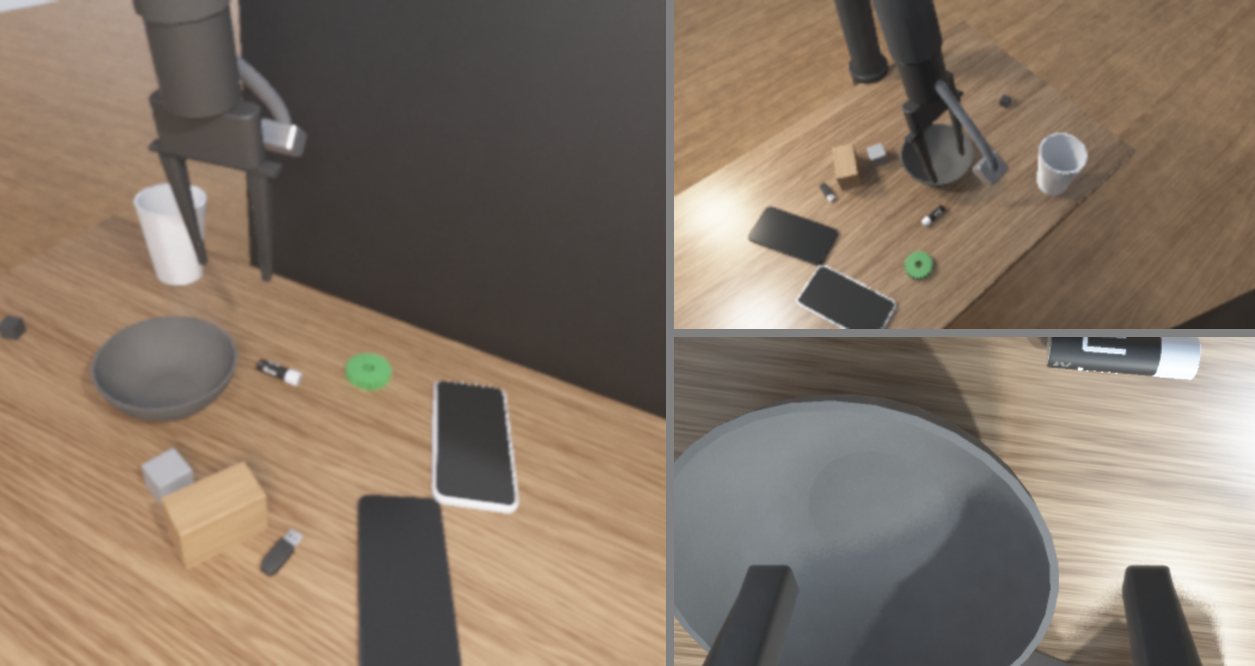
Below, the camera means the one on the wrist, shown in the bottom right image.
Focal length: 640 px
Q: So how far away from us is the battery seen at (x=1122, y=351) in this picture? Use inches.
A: Its depth is about 8.2 inches.
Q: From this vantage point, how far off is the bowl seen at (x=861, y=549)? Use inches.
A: Somewhere near 10.8 inches.
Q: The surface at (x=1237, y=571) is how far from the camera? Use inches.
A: Looks like 10.8 inches.
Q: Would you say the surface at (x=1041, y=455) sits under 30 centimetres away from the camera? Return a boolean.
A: true
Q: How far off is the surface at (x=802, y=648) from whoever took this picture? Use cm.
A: About 27.3 centimetres from the camera.
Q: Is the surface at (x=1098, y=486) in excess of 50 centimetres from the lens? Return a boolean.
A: false
